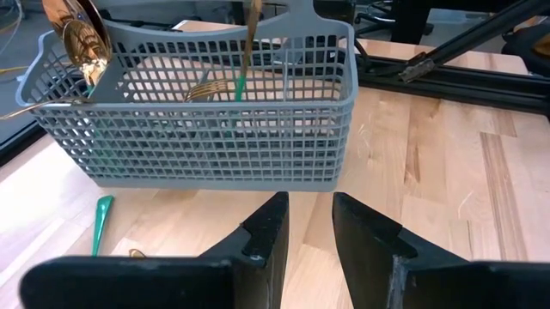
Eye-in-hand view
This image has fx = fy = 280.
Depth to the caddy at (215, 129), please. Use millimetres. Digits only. 263
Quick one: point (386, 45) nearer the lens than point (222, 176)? no
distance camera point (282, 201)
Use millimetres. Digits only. 96
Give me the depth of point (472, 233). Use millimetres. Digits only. 296
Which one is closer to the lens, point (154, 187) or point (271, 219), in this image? point (271, 219)
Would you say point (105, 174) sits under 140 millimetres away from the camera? no
